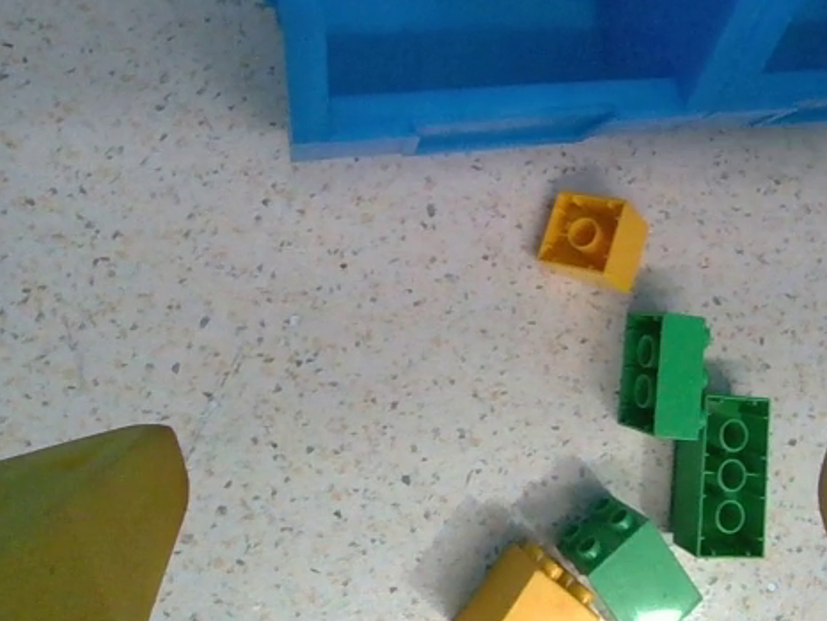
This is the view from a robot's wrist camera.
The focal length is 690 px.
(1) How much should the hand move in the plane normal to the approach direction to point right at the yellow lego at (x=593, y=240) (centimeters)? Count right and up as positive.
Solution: [3.8, -6.6]
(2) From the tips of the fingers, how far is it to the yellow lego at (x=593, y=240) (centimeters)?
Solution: 19.5
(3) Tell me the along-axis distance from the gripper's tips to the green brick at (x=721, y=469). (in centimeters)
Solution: 13.5
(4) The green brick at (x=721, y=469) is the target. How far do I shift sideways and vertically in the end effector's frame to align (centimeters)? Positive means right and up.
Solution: [9.0, -14.7]
